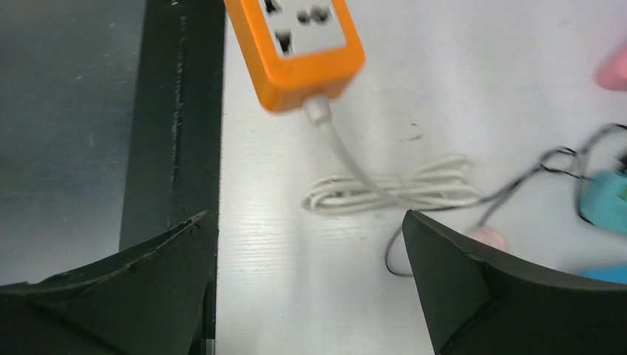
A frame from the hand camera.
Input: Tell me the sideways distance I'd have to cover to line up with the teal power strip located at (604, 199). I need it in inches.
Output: 10.4 to the right
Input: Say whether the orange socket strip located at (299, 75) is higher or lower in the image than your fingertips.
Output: higher
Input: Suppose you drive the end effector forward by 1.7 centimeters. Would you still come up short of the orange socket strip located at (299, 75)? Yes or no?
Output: yes
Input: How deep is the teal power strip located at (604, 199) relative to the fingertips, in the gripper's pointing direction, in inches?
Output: 3.4
